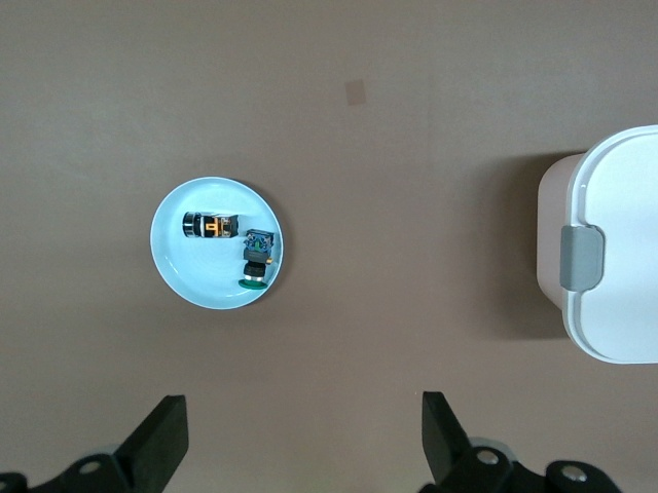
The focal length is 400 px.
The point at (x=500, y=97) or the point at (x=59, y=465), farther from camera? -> the point at (x=59, y=465)
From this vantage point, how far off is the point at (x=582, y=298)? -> about 39.1 cm
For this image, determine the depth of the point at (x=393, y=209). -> about 53.8 cm
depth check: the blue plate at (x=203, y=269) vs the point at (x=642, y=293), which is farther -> the blue plate at (x=203, y=269)
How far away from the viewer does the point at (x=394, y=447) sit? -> about 61.3 cm
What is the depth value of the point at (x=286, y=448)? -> about 62.5 cm
